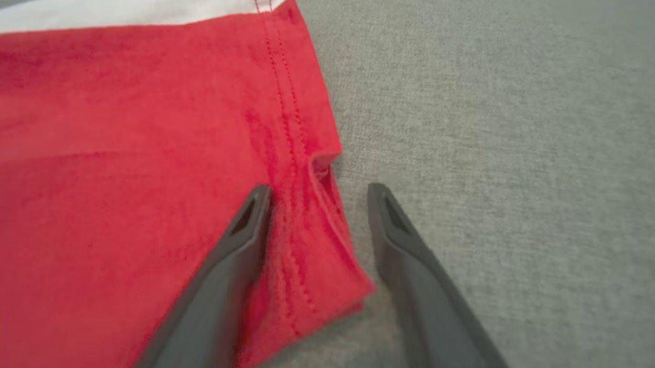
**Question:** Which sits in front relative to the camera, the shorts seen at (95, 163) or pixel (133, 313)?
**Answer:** pixel (133, 313)

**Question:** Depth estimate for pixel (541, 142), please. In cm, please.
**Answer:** 11.1

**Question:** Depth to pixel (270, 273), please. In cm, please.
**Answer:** 8.4

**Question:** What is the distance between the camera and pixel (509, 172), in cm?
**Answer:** 10.4

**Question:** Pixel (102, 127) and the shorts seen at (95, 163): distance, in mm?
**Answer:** 17

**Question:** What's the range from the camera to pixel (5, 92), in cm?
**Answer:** 11.2

